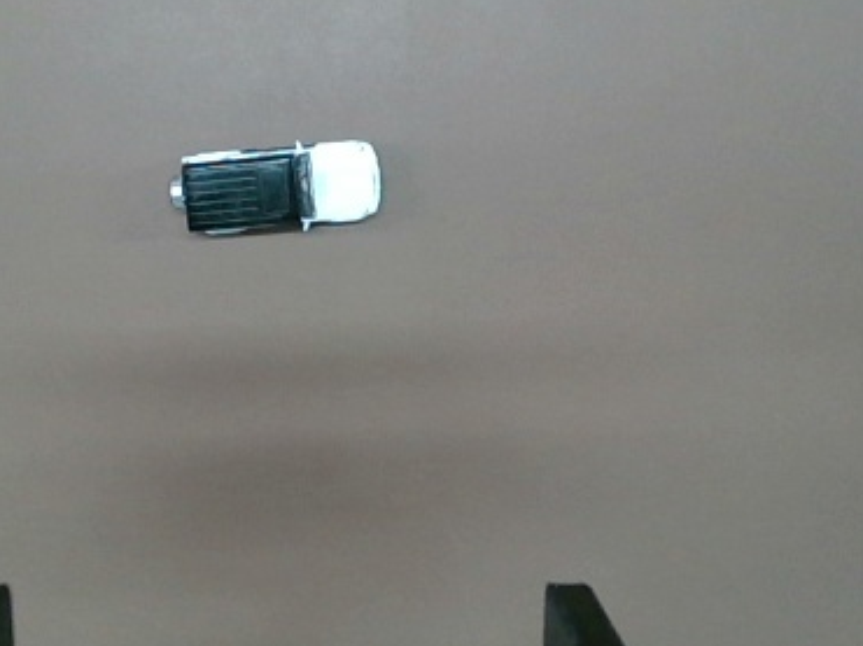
**Question:** How far left/right, up/down and in/out from the fingertips is the white jeep toy near (276, 187)?
**Answer:** Left 1in / up 3in / forward 16in.

